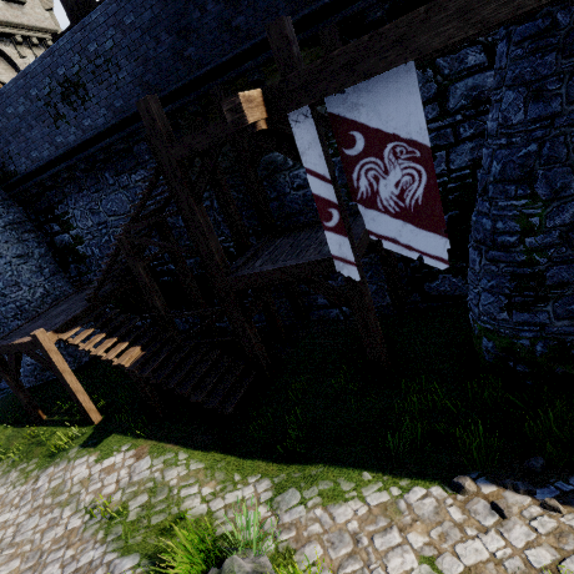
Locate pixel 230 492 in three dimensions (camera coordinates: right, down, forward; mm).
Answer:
(-1098, 3882, 7255)

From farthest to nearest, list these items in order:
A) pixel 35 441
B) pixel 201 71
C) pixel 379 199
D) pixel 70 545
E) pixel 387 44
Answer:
pixel 35 441
pixel 201 71
pixel 70 545
pixel 379 199
pixel 387 44

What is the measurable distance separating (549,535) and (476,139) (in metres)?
7.83

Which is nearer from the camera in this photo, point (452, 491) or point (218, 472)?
point (452, 491)

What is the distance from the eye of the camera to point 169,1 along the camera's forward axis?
9.84 m

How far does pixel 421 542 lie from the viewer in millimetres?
5304

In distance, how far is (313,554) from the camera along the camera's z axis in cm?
554

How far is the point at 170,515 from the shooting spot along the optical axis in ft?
23.1

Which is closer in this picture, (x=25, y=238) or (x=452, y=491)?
(x=452, y=491)

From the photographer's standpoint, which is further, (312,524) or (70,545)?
(70,545)

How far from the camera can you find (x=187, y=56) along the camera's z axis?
33.7ft

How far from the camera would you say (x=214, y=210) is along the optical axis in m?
12.7

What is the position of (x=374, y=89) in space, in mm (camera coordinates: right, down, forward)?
(1042, -2413, 5180)

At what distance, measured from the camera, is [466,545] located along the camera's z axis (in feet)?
16.8

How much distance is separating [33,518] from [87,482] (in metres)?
1.35

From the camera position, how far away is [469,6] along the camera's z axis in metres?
4.15

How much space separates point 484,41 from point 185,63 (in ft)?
22.4

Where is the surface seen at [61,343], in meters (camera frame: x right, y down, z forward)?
(-9.22, 2.33, 15.34)

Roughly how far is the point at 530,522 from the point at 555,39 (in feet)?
20.5

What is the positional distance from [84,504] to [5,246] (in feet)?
35.6

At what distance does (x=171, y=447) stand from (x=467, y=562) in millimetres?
6284

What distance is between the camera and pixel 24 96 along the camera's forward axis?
1255 cm

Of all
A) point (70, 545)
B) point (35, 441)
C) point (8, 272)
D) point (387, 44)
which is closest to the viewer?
point (387, 44)
